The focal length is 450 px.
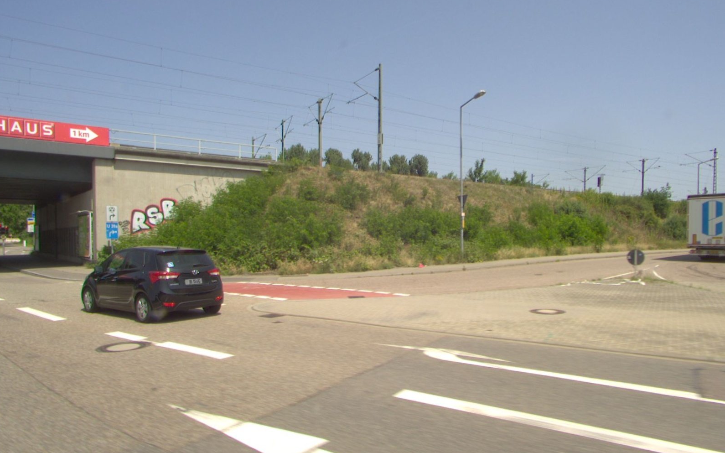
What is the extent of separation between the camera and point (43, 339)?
8.15 meters

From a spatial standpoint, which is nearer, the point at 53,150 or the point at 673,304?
the point at 673,304

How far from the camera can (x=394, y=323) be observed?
918 cm

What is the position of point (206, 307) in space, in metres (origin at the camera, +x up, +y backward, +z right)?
(-1.68, -9.72, -3.34)

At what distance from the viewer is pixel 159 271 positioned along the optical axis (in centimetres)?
953

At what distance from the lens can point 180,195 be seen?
2905 centimetres

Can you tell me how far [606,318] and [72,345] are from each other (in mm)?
10124

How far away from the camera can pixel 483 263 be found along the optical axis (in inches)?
960

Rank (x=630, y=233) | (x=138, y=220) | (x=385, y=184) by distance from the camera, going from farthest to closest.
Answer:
1. (x=630, y=233)
2. (x=385, y=184)
3. (x=138, y=220)

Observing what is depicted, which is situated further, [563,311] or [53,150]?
[53,150]

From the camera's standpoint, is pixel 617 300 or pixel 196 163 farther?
pixel 196 163

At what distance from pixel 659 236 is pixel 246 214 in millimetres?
41409

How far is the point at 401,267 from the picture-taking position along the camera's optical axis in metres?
22.6

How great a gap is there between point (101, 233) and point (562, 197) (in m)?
42.0

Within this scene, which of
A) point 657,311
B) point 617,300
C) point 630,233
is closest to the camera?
point 657,311

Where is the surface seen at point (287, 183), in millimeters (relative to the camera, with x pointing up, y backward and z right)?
(2523, -28075, -4606)

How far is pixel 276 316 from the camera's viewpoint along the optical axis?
34.3 ft

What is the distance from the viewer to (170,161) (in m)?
28.5

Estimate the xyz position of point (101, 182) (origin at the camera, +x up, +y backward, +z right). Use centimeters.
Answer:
(241, -2681, -1506)

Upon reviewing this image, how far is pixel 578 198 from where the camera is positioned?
48.2 metres

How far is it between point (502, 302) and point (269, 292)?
24.8ft

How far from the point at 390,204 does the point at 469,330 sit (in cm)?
2330

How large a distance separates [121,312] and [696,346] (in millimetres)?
11973
